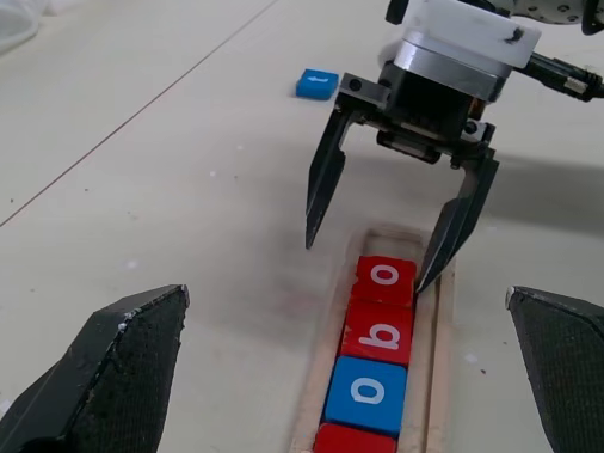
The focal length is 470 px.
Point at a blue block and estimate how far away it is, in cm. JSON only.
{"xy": [365, 397], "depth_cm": 20.0}
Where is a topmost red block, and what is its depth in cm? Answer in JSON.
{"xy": [383, 277], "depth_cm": 24.4}
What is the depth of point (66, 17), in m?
0.52
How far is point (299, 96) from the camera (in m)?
0.39
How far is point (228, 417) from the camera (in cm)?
20.0
